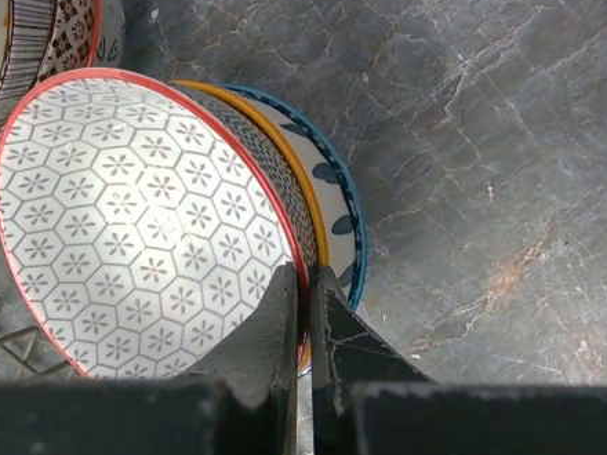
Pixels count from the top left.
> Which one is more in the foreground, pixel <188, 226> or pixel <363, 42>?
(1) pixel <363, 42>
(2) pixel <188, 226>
2
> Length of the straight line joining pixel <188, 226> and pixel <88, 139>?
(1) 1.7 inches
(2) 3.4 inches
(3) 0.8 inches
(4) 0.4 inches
1
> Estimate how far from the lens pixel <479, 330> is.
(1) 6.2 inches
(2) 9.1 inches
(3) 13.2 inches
2
